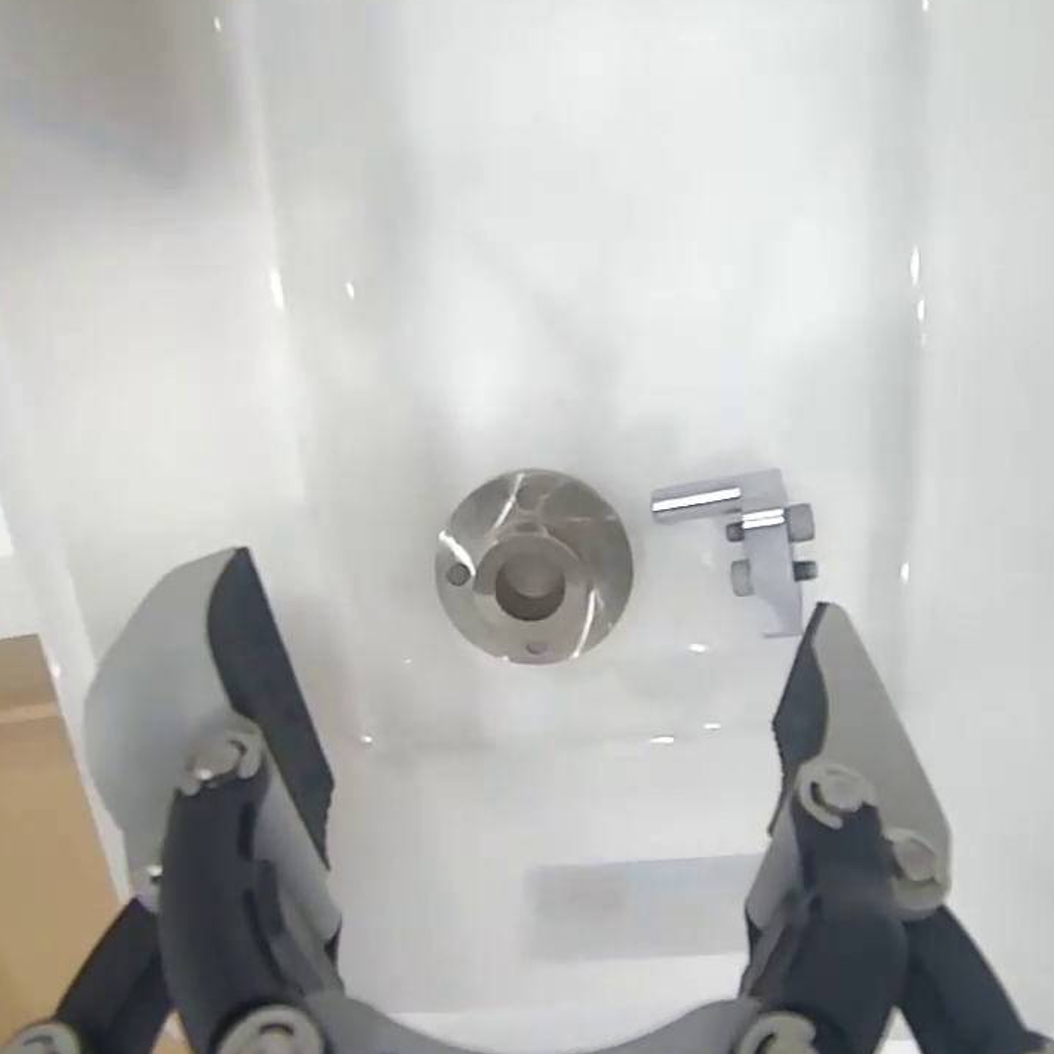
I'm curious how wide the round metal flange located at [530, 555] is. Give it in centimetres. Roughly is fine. approximately 5 centimetres
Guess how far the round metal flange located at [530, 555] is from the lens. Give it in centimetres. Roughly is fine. approximately 19 centimetres
